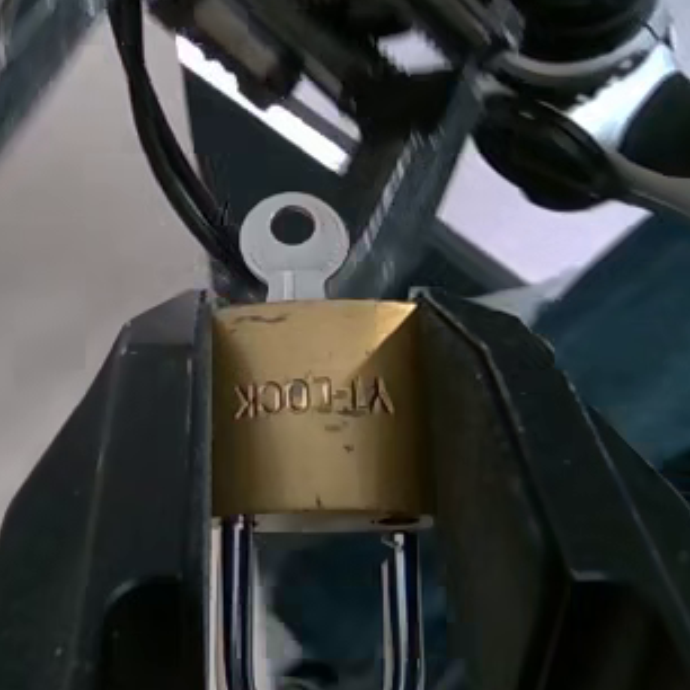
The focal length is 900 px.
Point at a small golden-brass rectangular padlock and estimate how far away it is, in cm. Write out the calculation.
Pixel: (316, 443)
Endpoints: (320, 301), (320, 528)
Span in the image = 528 − 301 = 227 px
Actual span ≈ 2.4 cm
Distance from the camera = focal length × actual span ÷ span in the image = 900 × 2.4 ÷ 227 = 9.5 cm
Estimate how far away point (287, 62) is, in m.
0.17
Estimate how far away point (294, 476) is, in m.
0.09
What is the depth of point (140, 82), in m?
0.20
